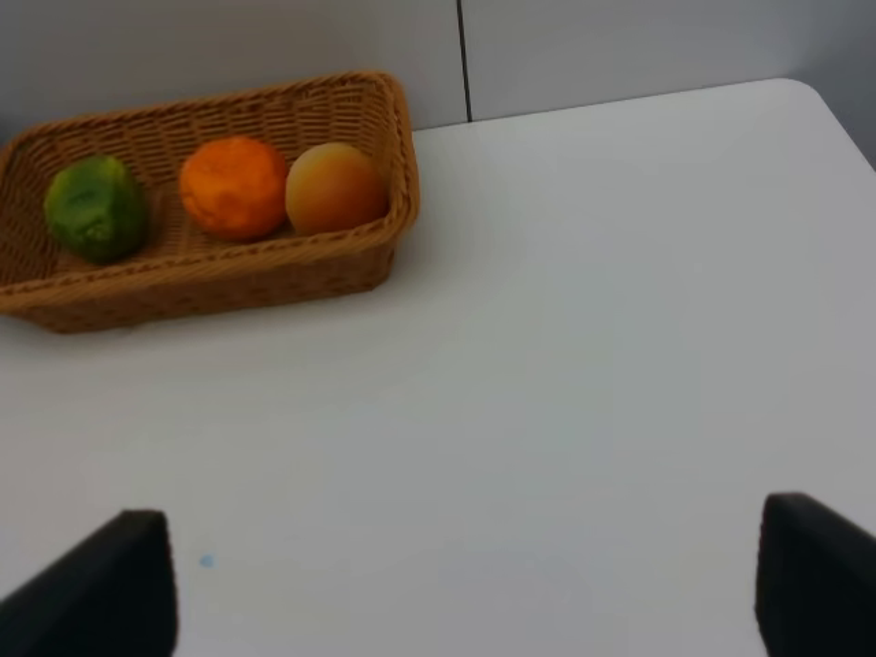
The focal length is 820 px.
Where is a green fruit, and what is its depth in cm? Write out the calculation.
Location: (96, 201)
Opposite edges: (52, 233), (142, 188)
Apparent span = sqrt((142 - 52)^2 + (233 - 188)^2) = 101 px
Real span ≈ 6.5 cm
Depth = focal length * real span / apparent span = 820 * 6.5 / 101 = 52.8 cm
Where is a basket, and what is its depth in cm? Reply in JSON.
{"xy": [186, 273], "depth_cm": 48.9}
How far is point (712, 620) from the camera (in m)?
0.379
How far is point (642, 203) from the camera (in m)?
0.587
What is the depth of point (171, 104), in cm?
61.1
